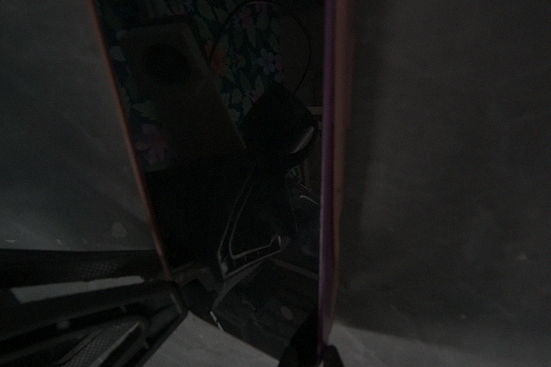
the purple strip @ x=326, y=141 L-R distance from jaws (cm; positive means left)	-0.7
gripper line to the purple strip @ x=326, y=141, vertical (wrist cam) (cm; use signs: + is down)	-7.0
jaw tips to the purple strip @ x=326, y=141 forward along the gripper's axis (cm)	1.1
